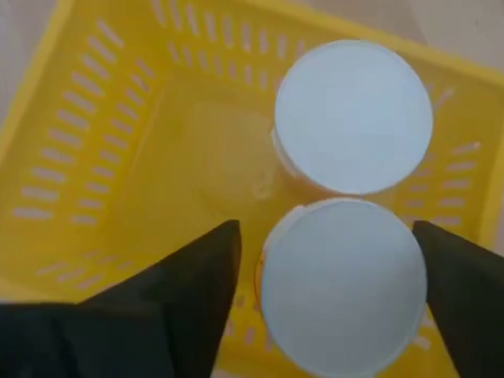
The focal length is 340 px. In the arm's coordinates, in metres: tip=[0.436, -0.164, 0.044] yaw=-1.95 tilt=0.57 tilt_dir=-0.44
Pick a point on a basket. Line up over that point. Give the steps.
Basket: at (95, 137)
Spot straight below the gripper: (325, 246)
Error right in the image ≈ -0.086 m
Error up in the image ≈ 0.041 m
Image right, in the arm's axes = (cos(yaw), sin(yaw)) = (cos(-1.95), sin(-1.95)) = (-0.370, -0.929)
Image up, in the arm's axes = (-sin(yaw), cos(yaw)) = (0.929, -0.370)
Move = error right · image right + error up · image up = -0.086 · (-0.370, -0.929) + 0.041 · (0.929, -0.370) = (0.070, 0.065) m
Goal = tip + move = (0.436, -0.164) + (0.070, 0.065) = (0.506, -0.099) m
Distance to move = √(0.070² + 0.065²) = 0.096 m
Lined up to begin with (within 0.02 m)? 0.096 ≥ 0.02, so no
